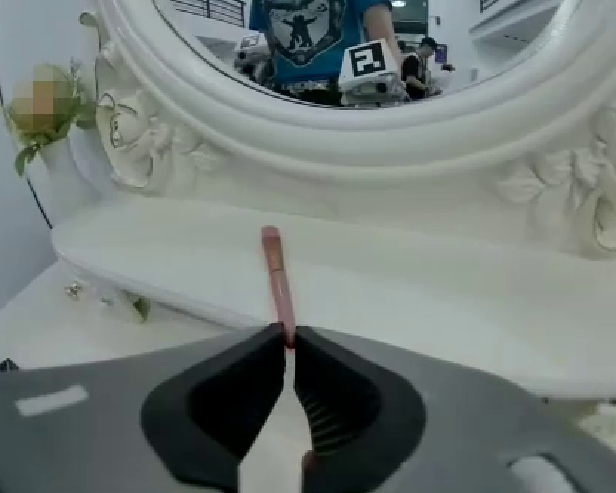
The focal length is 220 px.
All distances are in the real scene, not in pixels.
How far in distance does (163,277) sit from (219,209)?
9.7cm

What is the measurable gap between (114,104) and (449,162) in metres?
0.35

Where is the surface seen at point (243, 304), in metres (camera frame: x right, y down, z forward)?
(-0.040, 0.037, 0.135)

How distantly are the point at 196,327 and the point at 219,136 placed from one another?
0.19m

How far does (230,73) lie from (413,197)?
0.19m

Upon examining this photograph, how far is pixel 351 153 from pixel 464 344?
0.14 metres

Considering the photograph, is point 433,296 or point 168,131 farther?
point 168,131

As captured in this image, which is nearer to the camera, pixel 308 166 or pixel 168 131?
pixel 308 166

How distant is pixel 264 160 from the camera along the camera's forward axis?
0.17 meters

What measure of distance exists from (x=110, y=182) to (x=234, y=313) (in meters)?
0.34

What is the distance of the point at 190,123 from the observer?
165 millimetres

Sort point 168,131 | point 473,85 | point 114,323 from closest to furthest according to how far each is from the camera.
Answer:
point 473,85, point 168,131, point 114,323

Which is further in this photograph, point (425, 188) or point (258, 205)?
point (258, 205)

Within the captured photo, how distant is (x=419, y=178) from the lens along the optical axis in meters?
0.14

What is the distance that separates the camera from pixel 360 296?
0.14 metres

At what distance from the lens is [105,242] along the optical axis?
0.19 m

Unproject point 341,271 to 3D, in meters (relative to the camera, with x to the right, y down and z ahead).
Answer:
(0.023, 0.017, 0.153)

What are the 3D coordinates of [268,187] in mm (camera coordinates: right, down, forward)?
(-35, -53, 192)

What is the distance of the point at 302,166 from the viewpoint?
16.3cm

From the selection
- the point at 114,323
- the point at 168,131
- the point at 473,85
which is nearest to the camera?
the point at 473,85

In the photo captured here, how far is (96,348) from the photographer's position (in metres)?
0.18

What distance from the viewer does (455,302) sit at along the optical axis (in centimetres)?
12.8

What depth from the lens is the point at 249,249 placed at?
0.17 meters
